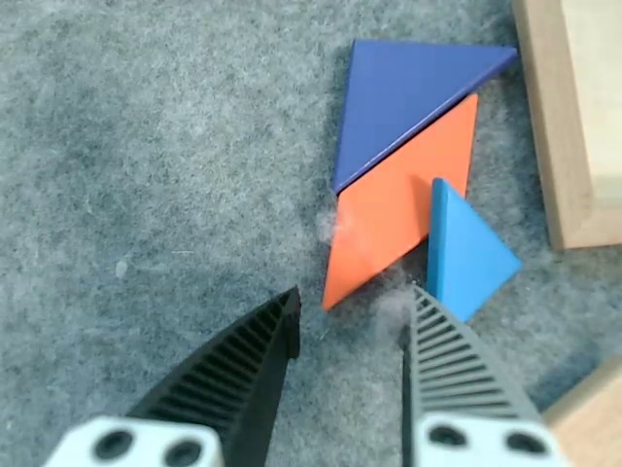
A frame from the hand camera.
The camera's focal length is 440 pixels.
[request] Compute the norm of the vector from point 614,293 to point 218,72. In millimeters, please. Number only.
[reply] 138
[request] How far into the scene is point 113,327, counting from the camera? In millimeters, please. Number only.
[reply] 147
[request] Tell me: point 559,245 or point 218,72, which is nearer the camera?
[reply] point 559,245
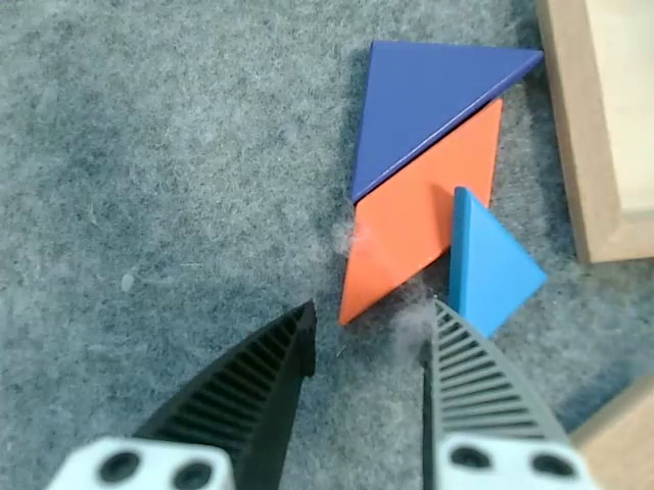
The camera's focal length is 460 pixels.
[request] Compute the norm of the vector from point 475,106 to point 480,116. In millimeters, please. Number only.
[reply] 3
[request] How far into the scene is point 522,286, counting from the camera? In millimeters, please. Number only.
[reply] 118
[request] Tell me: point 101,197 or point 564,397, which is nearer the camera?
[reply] point 564,397
